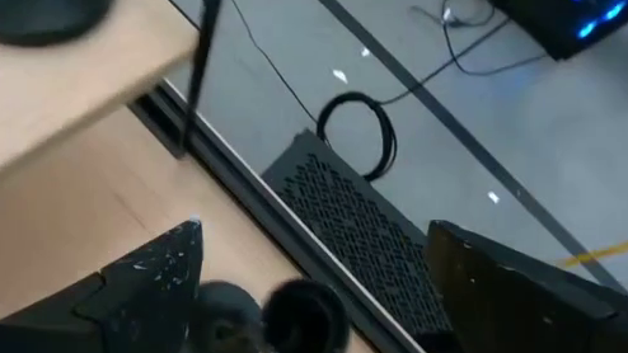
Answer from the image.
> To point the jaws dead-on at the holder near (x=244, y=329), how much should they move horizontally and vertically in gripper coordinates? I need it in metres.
It's 0.029 metres to the left and 0.137 metres down in the gripper's frame.
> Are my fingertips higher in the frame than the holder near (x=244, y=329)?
Yes.
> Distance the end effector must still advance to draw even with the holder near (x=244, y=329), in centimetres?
Around 11.7 centimetres to go.
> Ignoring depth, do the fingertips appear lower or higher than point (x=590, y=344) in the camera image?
The fingertips are higher in the camera image.
